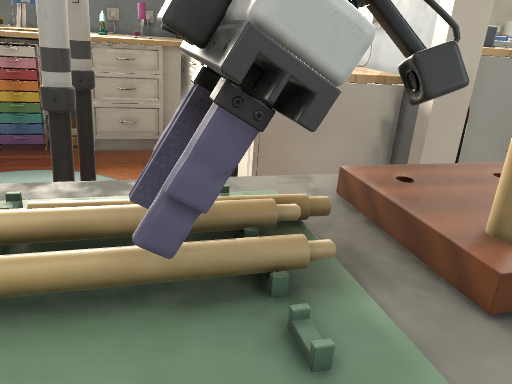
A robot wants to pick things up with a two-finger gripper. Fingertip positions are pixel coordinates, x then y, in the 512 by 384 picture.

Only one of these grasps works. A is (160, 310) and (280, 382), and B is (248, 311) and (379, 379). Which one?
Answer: B

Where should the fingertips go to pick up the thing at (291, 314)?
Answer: [[274, 346], [340, 338]]

